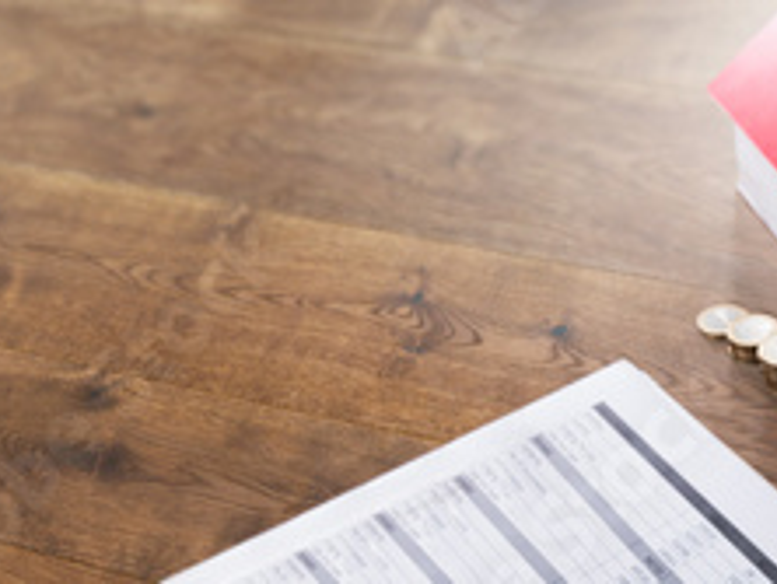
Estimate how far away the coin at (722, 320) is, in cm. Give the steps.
Edges: (697, 313), (749, 313)
Real size ≈ 3.2 cm
Size in the image = 749 − 697 = 52 px
Focal length ≈ 1530 px
Depth = focal length × real size ÷ size in the image = 1530 × 3.2 ÷ 52 = 94.2 cm
